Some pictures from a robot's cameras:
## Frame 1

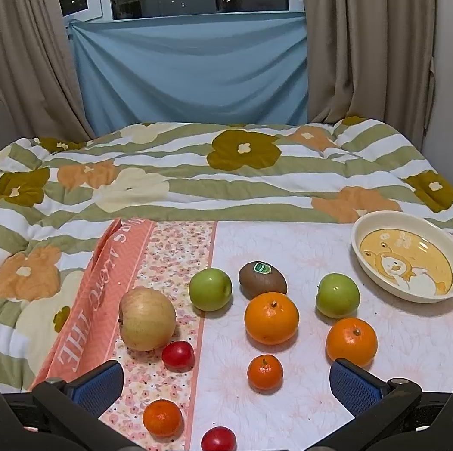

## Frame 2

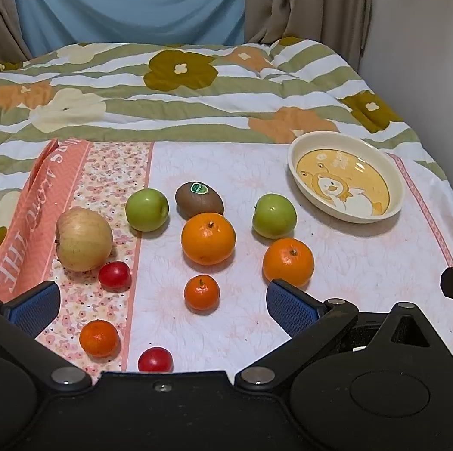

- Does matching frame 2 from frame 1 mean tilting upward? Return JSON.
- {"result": "no"}
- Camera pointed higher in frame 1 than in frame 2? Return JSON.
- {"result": "yes"}
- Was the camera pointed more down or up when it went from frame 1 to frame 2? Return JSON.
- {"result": "down"}
